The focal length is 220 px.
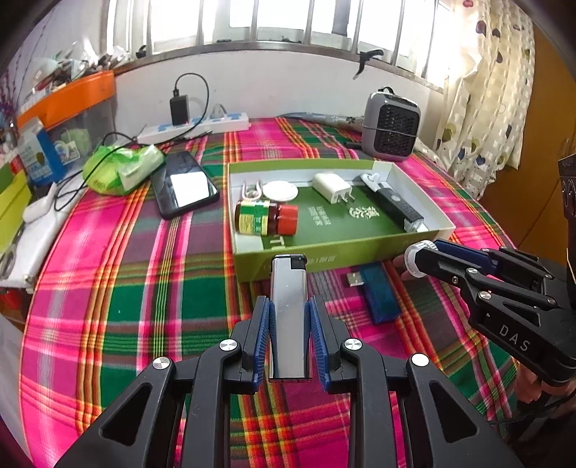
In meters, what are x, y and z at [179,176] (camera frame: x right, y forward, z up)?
(-0.147, 0.266, 0.093)

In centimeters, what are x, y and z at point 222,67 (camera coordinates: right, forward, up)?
(-16.2, 40.6, 44.4)

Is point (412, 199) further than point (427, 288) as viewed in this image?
Yes

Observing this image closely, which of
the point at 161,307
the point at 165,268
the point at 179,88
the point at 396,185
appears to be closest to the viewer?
the point at 161,307

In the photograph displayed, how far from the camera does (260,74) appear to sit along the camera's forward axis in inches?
17.32

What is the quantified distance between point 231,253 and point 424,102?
79.0cm

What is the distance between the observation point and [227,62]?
1.308ft

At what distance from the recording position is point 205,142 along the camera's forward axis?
0.376 meters

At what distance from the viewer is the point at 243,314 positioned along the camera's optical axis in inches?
6.23

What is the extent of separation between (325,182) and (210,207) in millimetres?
138

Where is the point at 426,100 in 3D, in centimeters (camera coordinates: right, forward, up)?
(47.6, 52.4, 49.4)

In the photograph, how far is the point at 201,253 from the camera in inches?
7.63

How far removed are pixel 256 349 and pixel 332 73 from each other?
0.647 metres

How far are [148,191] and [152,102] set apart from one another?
1.252 feet

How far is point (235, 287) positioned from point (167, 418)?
0.130 metres

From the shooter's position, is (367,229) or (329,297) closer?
(329,297)

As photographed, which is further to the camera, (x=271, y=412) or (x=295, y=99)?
(x=295, y=99)

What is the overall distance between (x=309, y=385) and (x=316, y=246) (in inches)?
3.89

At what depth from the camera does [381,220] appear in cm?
24.5

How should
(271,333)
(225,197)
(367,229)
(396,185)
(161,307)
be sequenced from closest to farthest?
(271,333) < (161,307) < (367,229) < (225,197) < (396,185)

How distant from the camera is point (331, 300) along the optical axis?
173 mm

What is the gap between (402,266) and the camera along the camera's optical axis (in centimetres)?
19.4

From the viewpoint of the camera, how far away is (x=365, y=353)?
71 millimetres
